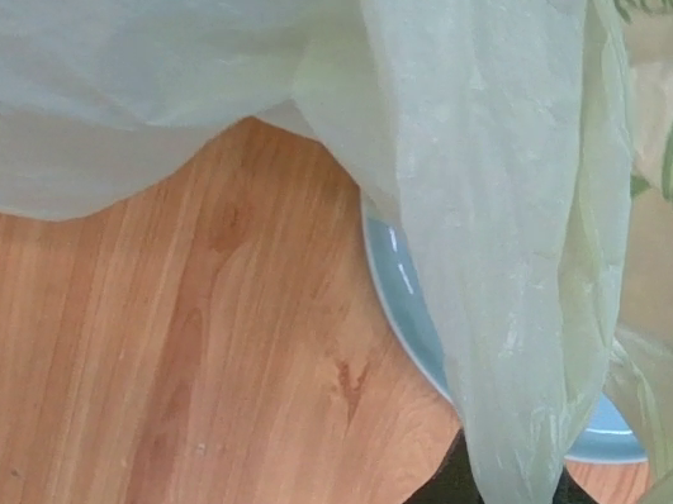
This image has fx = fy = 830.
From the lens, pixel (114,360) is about 32.0 cm away.
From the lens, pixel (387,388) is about 32.3 cm away.
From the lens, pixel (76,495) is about 32.2 cm away.
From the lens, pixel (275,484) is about 32.4 cm away.
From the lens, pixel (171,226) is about 31.8 cm away.
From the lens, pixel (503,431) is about 9.3 cm away.
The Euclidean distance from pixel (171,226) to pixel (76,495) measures 10.6 cm.
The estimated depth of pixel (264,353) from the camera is 32.1 cm.
